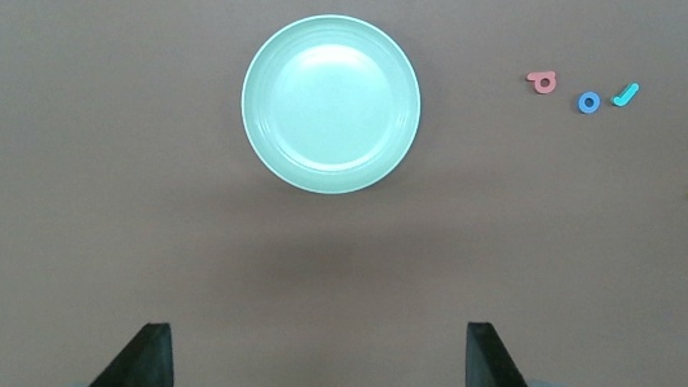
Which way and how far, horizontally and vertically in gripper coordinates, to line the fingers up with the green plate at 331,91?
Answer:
1.3 cm to the left / 8.8 cm up
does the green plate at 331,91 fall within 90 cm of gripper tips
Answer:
Yes
